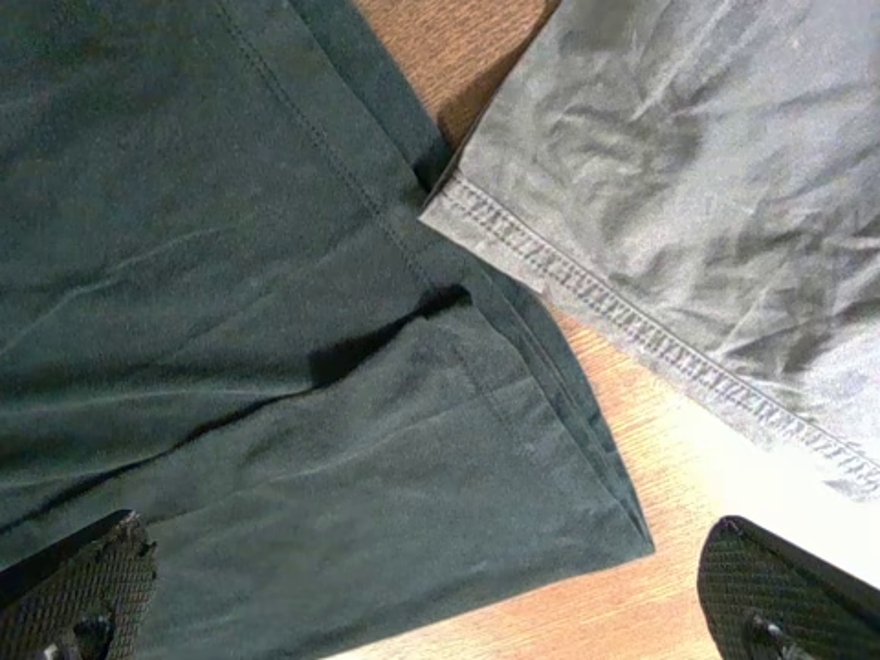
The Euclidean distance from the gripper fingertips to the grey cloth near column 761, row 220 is 18.3 cm.
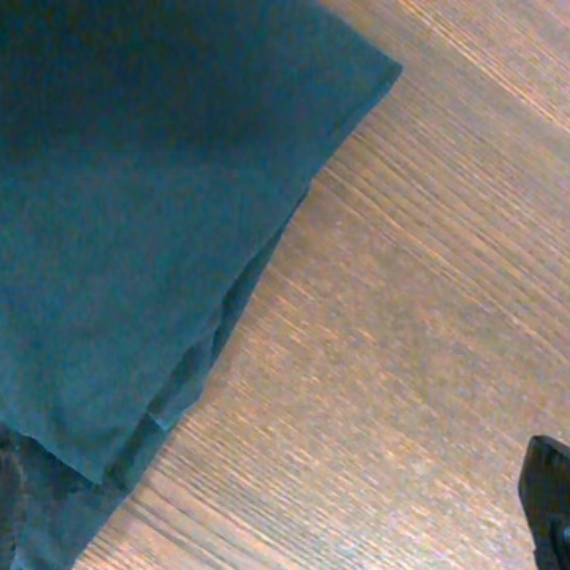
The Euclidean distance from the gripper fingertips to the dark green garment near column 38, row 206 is 16.6 cm.
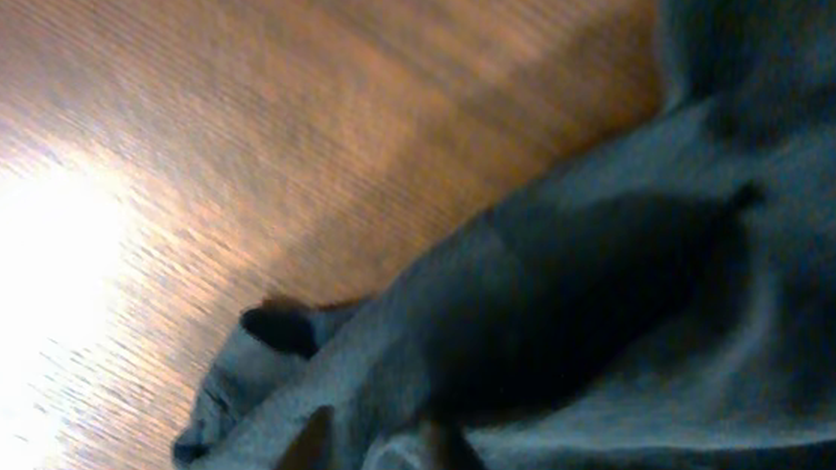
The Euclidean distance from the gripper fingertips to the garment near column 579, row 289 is 5.4 cm.
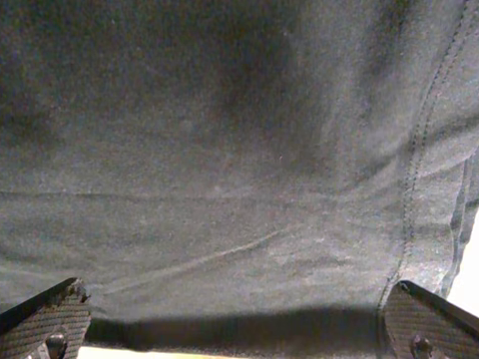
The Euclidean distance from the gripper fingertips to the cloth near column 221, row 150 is 5.3 cm.
